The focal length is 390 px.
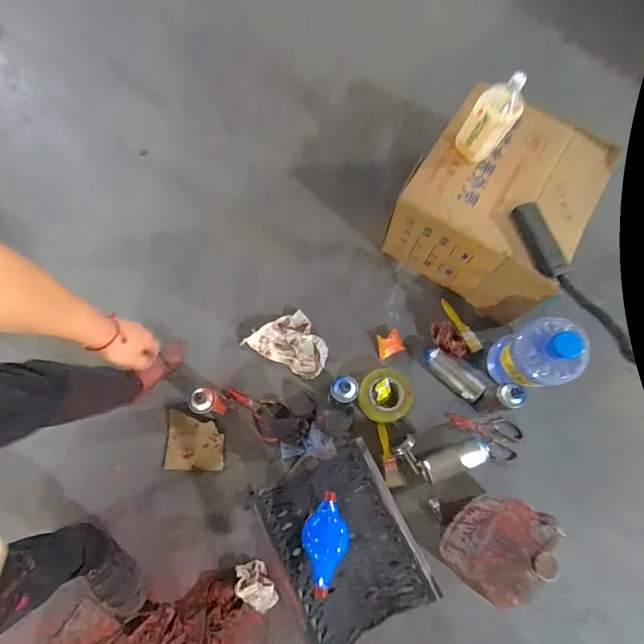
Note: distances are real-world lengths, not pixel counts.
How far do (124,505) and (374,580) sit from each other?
648 mm

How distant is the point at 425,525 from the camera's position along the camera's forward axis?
969 millimetres

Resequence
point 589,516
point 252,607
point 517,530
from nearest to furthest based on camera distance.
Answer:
point 517,530, point 252,607, point 589,516

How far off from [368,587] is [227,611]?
367 millimetres

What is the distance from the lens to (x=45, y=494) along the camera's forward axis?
3.116ft

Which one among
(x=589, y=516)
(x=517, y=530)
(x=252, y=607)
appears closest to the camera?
(x=517, y=530)

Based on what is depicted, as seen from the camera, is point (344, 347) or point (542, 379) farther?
point (344, 347)

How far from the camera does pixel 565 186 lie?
961 millimetres

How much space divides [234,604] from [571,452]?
3.194ft

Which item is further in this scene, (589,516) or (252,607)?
(589,516)

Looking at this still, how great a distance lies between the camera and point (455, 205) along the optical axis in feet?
3.210

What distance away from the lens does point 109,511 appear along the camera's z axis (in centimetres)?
96.6

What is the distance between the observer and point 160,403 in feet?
3.426

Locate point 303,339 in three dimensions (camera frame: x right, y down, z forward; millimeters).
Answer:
(-52, 49, 1100)

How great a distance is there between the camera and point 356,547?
74.5cm

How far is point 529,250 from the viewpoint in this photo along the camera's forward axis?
0.914 meters

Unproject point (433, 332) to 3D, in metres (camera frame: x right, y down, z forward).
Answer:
(0.324, 0.032, 1.119)

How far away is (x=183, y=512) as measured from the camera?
98.1cm

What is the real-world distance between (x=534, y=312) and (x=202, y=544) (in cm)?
106.3

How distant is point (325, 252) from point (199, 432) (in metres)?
0.645

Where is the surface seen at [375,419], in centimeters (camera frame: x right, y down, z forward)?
(14.1, 25.6, 101.7)

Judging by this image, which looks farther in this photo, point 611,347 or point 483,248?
point 611,347

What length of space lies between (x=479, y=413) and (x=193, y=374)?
790 mm
